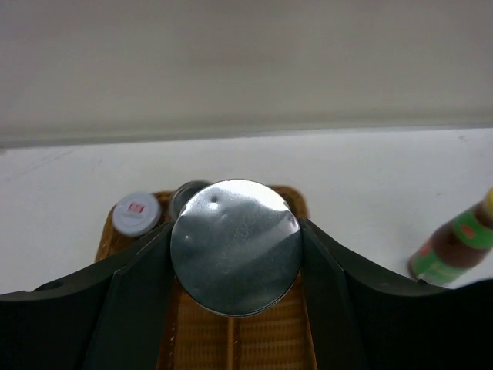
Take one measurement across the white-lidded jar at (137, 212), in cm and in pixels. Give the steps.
True size ≈ 6.4 cm
Edge pixels: (115, 228), (157, 200)
Size in pixels = √((157 - 115)² + (228 - 200)²) = 50 px
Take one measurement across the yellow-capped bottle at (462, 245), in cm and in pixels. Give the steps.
True size ≈ 5.2 cm
Edge pixels: (446, 223), (477, 264)
Size in pixels = √((477 - 446)² + (264 - 223)²) = 51 px
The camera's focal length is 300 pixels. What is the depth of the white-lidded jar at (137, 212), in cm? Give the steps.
Distance from the camera = focal length × true size / size in pixels = 300 × 6.4 / 50 = 38.4 cm
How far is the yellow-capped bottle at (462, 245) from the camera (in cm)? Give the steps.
Distance from the camera = focal length × true size / size in pixels = 300 × 5.2 / 51 = 30.6 cm
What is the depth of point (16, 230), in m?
0.527
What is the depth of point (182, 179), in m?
0.551
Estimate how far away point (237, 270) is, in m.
0.125
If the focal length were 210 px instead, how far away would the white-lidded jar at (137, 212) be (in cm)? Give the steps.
Distance from the camera = focal length × true size / size in pixels = 210 × 6.4 / 50 = 26.9 cm
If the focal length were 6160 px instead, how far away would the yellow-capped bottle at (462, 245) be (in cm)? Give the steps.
Distance from the camera = focal length × true size / size in pixels = 6160 × 5.2 / 51 = 628.1 cm
